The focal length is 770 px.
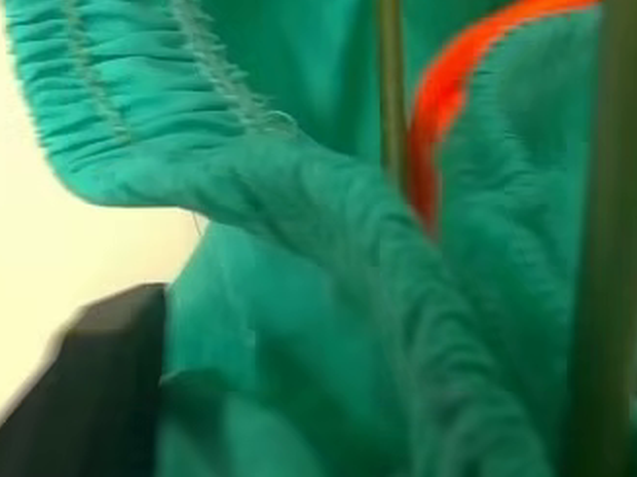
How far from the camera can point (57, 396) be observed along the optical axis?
0.07 metres

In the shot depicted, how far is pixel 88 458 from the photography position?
6.5 centimetres

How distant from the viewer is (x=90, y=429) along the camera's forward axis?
0.07 m

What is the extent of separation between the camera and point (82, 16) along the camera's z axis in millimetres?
109

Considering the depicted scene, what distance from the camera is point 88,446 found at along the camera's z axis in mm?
65

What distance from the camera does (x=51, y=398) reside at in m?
0.07

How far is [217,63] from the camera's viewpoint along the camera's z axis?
0.12 m

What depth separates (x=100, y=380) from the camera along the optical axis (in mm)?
71
